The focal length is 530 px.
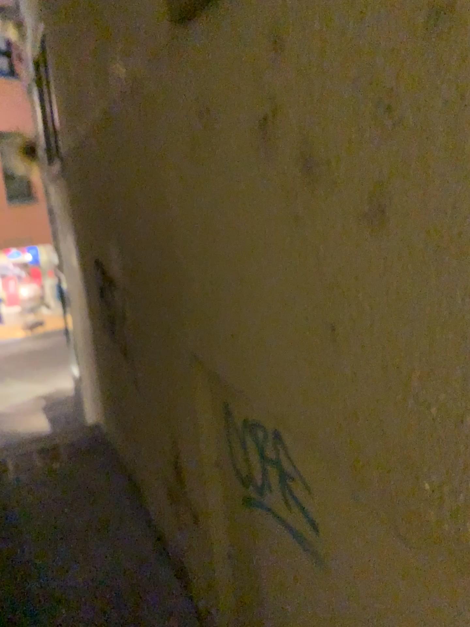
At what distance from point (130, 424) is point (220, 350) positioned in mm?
2464

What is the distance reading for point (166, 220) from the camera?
2.16 m

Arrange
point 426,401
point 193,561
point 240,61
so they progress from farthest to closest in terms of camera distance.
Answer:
point 193,561
point 240,61
point 426,401

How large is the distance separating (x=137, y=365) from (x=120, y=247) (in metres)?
0.76

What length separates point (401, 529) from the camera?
1118 millimetres

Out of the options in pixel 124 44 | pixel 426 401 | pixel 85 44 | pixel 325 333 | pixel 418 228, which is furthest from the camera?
pixel 85 44

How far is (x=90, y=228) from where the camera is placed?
14.0 ft

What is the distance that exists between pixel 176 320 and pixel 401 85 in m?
1.61

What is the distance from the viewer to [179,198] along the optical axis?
6.45 ft

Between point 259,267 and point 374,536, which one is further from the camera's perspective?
point 259,267

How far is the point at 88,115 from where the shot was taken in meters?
3.37

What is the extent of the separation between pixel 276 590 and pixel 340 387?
1190 millimetres

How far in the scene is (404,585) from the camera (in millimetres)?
1182

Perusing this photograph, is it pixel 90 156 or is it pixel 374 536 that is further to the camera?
pixel 90 156

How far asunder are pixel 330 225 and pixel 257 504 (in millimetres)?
1275

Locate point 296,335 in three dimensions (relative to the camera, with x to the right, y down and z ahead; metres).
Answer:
(0.15, 0.07, 1.31)

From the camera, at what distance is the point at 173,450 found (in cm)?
290

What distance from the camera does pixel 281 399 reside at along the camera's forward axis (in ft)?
4.82

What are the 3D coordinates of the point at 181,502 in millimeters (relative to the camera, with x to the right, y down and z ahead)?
(-293, 1086, 2939)

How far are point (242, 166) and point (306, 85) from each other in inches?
15.3

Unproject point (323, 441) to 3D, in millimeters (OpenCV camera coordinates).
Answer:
(221, 332, 1309)

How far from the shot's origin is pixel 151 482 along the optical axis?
354 centimetres
